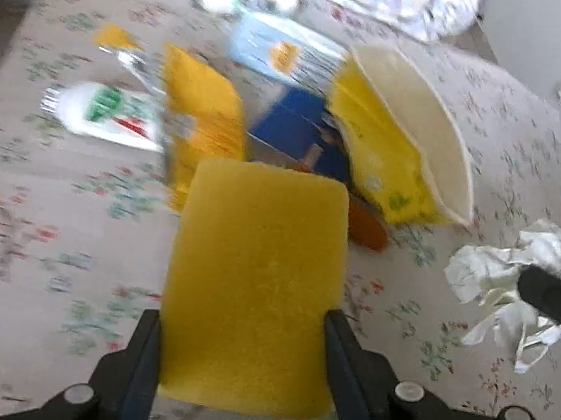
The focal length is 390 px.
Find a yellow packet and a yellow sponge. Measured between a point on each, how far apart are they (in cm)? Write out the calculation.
Yellow packet: at (202, 107), depth ≈ 23.0 cm
Yellow sponge: at (255, 282), depth ≈ 11.6 cm
Gap in the image plane ≈ 9.5 cm
Depth gap = 23.0 − 11.6 = 11.4 cm
Total distance = √(gap in the image plane² + depth gap²) = √(9.5² + 11.4²) = 14.8 cm
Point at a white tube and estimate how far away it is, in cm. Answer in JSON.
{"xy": [109, 113], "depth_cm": 22.2}
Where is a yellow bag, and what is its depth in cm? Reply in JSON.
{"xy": [383, 145], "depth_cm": 23.2}
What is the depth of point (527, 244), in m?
0.158
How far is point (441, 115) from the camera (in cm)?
20.7
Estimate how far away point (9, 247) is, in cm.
18.3
